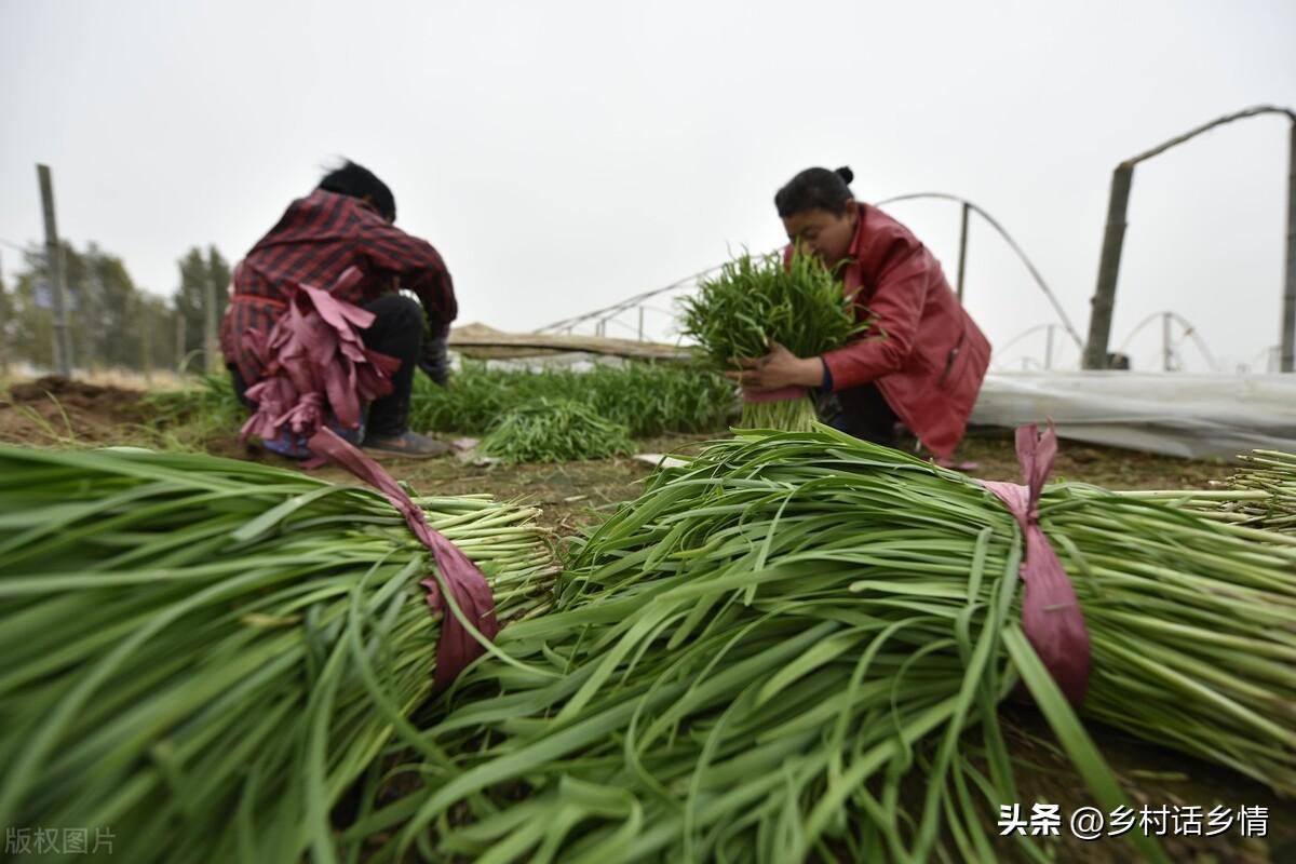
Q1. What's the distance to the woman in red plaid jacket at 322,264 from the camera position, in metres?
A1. 1.855

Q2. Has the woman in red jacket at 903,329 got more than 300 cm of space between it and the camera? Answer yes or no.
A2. No

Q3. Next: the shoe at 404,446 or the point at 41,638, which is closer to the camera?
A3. point at 41,638

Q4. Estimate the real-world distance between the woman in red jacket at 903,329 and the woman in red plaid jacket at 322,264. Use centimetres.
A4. 155.0

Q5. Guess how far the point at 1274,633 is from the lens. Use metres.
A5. 0.670

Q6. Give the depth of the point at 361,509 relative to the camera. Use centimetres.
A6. 75.7

